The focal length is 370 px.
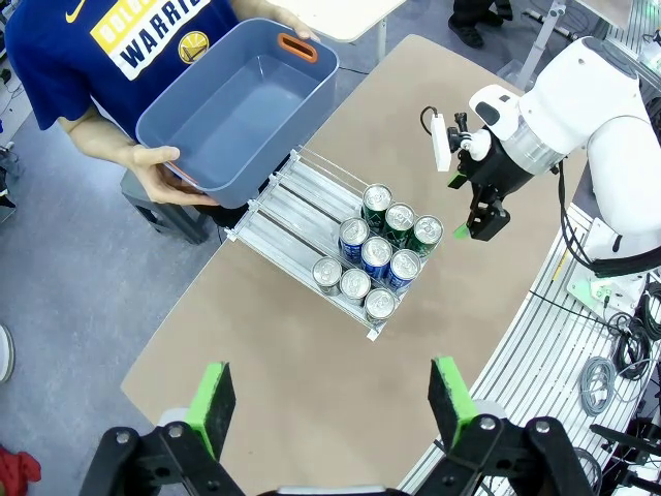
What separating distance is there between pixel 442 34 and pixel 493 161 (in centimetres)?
214.8

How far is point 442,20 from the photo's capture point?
2.088 metres

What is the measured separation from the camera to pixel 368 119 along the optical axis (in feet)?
2.767

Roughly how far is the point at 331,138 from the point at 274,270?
0.329 m

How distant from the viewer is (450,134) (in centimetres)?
41.4

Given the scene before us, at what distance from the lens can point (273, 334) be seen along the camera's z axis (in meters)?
0.729

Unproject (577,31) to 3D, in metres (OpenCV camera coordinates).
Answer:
(1.833, -1.638, 1.981)

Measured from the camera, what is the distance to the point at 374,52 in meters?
2.032

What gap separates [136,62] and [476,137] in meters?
0.529

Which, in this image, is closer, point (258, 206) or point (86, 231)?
point (258, 206)

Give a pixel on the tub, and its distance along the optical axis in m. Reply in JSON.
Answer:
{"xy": [239, 109], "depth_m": 0.575}

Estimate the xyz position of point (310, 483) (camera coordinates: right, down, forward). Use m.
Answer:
(-0.043, 0.462, 0.642)

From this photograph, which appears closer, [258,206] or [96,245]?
[258,206]

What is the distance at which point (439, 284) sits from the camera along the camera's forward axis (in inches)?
28.78

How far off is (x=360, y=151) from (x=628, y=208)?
1.979 ft

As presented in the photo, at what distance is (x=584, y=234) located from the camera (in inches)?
34.34

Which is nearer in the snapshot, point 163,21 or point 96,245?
point 163,21

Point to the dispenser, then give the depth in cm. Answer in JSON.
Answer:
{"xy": [301, 202], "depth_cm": 79.4}

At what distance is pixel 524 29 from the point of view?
6.631 ft
